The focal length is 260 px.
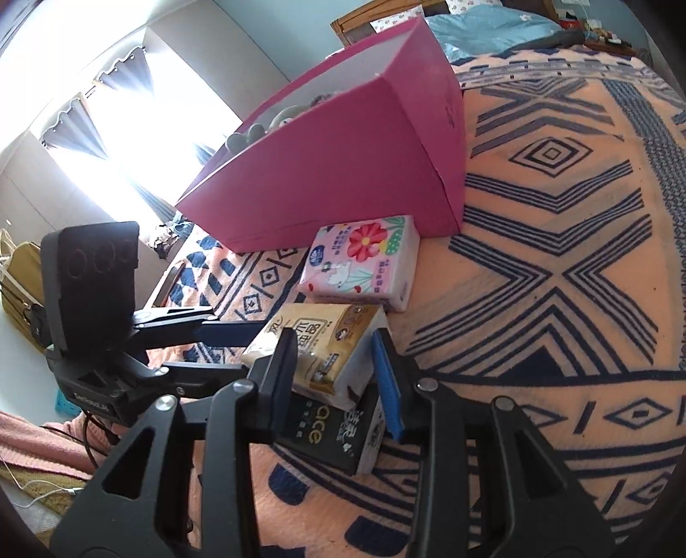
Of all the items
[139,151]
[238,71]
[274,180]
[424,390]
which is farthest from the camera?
[238,71]

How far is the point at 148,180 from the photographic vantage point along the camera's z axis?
190.8cm

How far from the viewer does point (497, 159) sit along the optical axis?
0.522 feet

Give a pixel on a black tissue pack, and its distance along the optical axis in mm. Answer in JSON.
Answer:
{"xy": [339, 433], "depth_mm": 109}

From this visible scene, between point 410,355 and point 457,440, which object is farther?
point 410,355

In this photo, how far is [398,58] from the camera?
0.10 metres

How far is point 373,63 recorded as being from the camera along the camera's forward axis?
255mm

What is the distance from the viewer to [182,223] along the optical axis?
79.10 inches

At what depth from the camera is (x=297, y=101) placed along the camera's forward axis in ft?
1.14

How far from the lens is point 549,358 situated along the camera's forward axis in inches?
3.30

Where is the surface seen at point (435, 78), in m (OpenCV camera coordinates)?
(0.074, -0.135, 0.141)

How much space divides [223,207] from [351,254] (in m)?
0.14

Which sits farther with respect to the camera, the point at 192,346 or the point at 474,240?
the point at 192,346

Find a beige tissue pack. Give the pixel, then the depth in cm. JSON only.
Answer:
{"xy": [317, 343], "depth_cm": 12.2}

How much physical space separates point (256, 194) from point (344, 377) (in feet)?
0.48

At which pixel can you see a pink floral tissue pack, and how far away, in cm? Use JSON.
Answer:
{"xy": [359, 261], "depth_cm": 15.3}

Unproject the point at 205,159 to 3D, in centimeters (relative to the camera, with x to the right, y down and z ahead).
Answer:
(-126.8, -109.4, 226.5)

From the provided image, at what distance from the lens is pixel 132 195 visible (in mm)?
1810

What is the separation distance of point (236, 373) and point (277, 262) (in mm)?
160

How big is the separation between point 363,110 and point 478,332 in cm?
11.8

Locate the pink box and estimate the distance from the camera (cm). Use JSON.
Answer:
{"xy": [343, 171], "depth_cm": 14.0}
